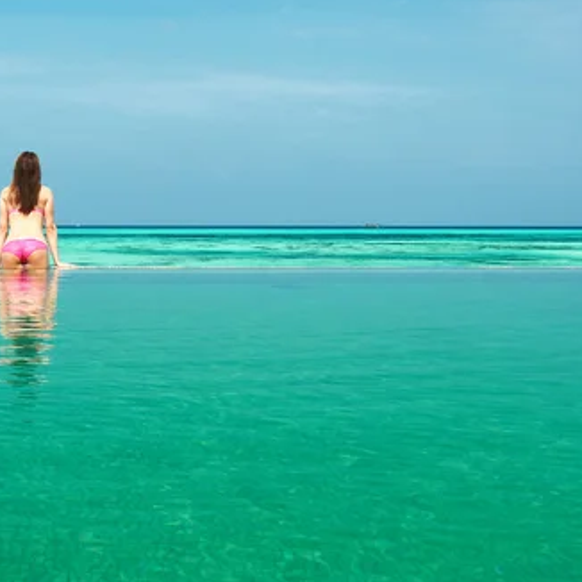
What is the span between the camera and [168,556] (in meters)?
4.07

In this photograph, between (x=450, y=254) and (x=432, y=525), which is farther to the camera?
(x=450, y=254)

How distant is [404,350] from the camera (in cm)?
1019

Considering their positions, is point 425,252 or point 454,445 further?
point 425,252

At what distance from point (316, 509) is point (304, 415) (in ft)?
7.08

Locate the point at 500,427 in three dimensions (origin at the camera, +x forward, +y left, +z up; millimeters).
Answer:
(6424, -1290, -838)

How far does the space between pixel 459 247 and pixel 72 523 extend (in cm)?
5552

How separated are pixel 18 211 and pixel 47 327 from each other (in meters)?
6.00

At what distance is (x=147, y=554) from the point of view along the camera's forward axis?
409 centimetres

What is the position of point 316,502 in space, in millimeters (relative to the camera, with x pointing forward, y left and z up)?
(4774, -119, -953)

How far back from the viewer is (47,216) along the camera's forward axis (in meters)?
17.2

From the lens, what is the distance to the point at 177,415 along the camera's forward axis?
267 inches

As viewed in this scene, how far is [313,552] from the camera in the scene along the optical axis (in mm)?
4101

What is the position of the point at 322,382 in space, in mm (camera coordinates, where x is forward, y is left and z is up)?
(8126, -244, -710)

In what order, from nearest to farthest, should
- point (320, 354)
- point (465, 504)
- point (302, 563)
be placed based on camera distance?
point (302, 563) < point (465, 504) < point (320, 354)

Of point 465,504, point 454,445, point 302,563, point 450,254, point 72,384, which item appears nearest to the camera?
point 302,563

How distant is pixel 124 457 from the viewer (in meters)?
5.58

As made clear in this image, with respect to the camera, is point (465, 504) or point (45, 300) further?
point (45, 300)

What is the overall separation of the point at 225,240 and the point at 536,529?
72.1 metres

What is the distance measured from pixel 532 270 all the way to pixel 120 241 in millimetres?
47097

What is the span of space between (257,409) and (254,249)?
45.7m

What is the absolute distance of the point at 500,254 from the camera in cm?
4652

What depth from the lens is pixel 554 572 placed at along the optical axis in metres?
3.88
